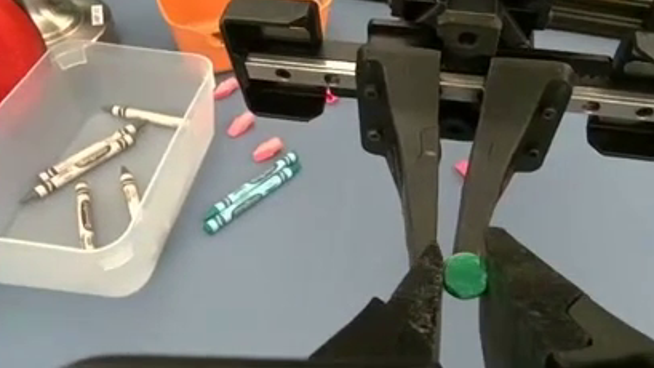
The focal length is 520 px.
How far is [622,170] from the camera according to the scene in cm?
43.1

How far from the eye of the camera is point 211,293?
0.355 meters

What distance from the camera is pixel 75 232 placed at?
0.384 m

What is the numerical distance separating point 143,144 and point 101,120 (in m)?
0.048

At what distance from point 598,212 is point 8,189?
440 millimetres

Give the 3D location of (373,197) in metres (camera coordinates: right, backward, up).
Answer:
(0.037, -0.408, -0.011)

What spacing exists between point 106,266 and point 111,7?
0.359 m

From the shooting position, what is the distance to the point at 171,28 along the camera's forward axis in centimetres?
46.7

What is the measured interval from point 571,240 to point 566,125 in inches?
5.34

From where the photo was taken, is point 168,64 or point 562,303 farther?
point 168,64

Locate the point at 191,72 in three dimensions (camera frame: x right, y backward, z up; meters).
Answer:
(-0.106, -0.421, 0.088)

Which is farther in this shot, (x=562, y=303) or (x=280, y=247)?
(x=280, y=247)

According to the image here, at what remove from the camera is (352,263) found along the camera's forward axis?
37.0cm

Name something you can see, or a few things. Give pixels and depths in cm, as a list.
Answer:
- blue-green crayon (251, 196): 40.0 cm

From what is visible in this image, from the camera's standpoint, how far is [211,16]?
0.537m

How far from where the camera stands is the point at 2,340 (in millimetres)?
336

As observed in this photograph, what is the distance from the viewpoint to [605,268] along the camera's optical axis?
36.7 cm

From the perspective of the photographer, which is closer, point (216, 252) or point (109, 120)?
point (216, 252)
